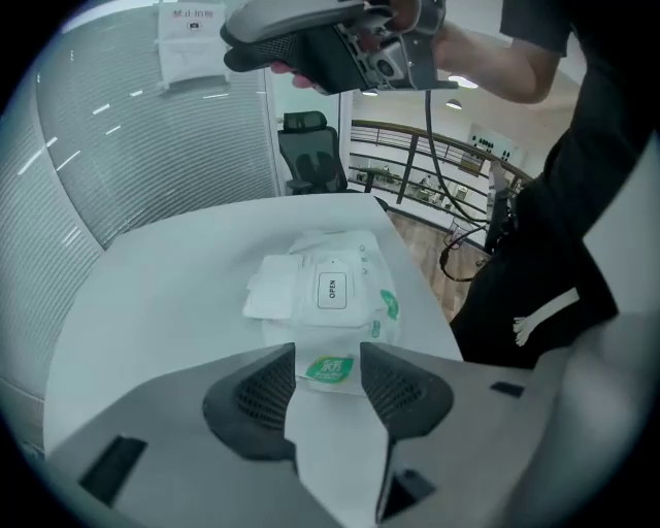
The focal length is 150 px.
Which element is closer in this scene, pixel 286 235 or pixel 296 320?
pixel 296 320

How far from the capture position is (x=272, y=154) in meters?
0.94

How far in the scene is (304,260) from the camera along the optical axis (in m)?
0.20

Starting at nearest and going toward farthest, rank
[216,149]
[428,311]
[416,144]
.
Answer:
[428,311]
[216,149]
[416,144]

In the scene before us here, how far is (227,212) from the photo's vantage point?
34.3cm

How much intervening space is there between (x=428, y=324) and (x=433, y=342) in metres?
0.03

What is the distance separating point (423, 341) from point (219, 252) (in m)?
0.35

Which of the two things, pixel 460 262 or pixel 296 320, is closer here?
pixel 296 320

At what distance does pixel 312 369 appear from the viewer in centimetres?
13.9

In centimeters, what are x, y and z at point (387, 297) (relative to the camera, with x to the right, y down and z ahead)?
(6.8, 3.8, 17.6)

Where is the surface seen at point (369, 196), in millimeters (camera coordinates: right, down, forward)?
(106, -184, 389)

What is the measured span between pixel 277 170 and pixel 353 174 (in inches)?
58.37

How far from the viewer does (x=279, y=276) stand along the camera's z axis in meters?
0.19

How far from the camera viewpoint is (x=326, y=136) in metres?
1.07

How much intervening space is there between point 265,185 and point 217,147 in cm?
44.4

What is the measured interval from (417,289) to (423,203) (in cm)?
207.7

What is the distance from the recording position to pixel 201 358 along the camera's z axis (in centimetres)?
14.0

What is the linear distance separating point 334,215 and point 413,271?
193 millimetres

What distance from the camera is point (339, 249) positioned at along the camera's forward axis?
0.682 feet

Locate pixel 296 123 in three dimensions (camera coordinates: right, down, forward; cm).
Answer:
(-25.6, -109.0, 93.6)

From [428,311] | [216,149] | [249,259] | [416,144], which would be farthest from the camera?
[416,144]

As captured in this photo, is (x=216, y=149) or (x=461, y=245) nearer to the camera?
(x=216, y=149)

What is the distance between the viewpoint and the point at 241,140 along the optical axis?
2.311 feet
